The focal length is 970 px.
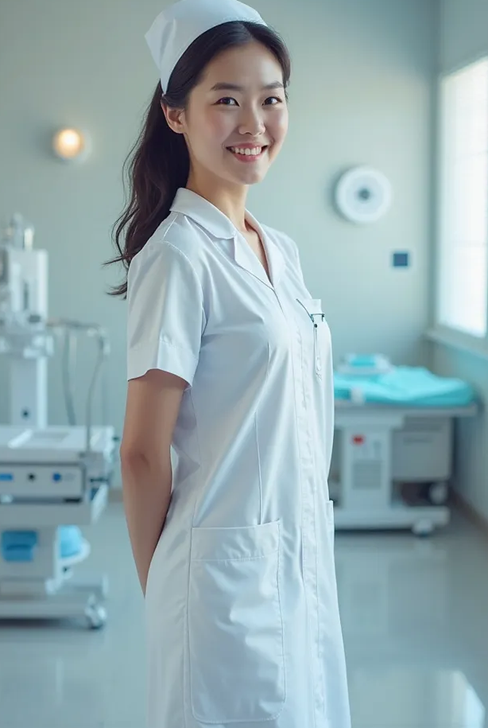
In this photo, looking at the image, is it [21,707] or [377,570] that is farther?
[377,570]

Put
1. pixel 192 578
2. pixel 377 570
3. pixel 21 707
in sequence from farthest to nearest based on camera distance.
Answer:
pixel 377 570 > pixel 21 707 > pixel 192 578

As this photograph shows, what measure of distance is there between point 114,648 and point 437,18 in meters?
3.35

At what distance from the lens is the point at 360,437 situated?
426cm

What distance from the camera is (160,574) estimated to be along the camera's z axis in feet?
4.27

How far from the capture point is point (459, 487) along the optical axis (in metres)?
4.61

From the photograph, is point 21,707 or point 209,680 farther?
point 21,707

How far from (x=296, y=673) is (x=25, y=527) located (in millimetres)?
1979

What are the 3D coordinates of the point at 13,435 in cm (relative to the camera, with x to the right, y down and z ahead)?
(-76, 24, 318)

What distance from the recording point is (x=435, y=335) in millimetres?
4725

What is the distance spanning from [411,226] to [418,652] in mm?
2424

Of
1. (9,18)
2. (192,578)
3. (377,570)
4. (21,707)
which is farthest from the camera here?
(9,18)

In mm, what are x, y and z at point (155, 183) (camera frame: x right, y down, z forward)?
(-129, -263, 1408)

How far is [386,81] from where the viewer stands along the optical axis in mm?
4736

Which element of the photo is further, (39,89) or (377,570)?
(39,89)

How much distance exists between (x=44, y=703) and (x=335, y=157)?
9.94ft

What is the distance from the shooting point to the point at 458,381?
4.32 meters

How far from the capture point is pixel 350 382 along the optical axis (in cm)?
433

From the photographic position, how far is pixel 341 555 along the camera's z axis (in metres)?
3.99

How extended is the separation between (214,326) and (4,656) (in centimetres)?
212

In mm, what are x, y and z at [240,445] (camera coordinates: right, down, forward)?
(-5, 105, 1253)

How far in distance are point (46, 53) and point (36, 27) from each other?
0.13 metres

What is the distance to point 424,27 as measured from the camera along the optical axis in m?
4.72
